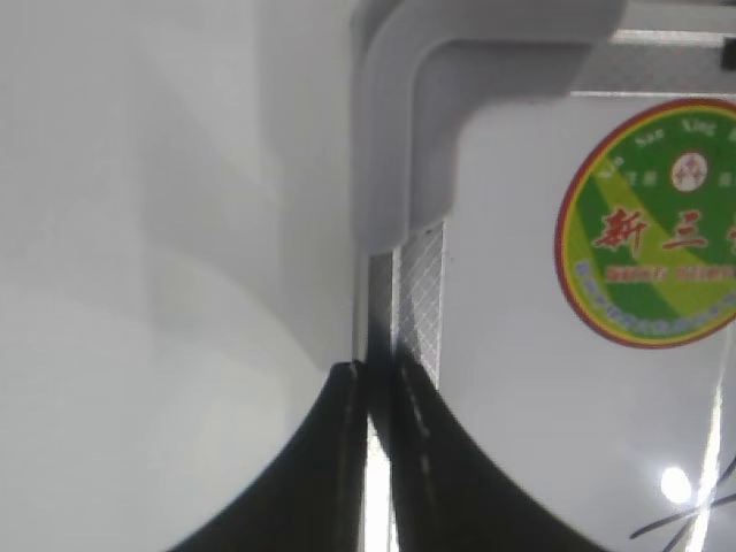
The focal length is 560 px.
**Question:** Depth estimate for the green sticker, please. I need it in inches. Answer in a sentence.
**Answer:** Seen from the camera, the green sticker lies at a depth of 4.8 inches.

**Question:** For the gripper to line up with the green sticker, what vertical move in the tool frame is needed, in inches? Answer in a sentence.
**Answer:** In the end effector frame, the vertical misalignment between the approach axis and the green sticker is 1.5 inches up.

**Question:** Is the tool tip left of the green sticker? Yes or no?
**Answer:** Yes

